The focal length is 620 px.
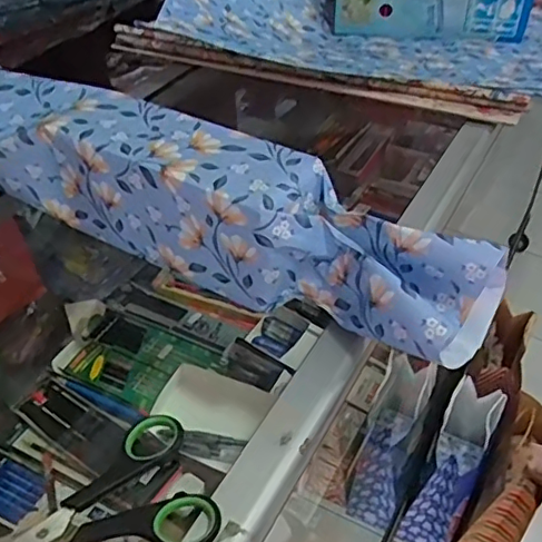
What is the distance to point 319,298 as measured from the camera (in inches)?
16.56

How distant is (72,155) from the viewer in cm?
45.7

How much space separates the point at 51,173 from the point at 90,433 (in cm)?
25.4

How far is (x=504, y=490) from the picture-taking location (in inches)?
45.96

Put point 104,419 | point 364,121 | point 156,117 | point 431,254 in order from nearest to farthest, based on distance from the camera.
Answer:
point 431,254 → point 156,117 → point 104,419 → point 364,121

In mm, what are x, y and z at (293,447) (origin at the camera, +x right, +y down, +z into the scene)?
(13, 103, 358)

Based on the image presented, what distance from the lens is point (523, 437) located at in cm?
124.5

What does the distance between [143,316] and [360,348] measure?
0.37 metres

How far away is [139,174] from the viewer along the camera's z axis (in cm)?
42.3

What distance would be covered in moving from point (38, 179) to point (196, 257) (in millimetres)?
150

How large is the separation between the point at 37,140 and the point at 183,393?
0.884ft

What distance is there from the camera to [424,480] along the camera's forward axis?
1.25 meters

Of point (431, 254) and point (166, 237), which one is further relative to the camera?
point (166, 237)

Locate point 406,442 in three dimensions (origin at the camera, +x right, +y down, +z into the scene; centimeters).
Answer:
(27.2, 34.3, 122.6)

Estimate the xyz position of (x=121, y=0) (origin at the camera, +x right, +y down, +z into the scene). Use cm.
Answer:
(-30.4, -55.2, 128.4)

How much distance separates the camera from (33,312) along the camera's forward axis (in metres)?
1.46

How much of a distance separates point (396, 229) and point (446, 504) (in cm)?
104.4

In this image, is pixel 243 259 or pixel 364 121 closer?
pixel 243 259

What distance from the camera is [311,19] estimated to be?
2.506 feet

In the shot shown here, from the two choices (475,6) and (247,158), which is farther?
(475,6)

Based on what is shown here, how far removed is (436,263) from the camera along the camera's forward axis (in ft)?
1.23

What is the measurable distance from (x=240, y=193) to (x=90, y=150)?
0.12 meters

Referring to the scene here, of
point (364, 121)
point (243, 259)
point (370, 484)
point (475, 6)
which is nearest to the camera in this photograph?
point (243, 259)
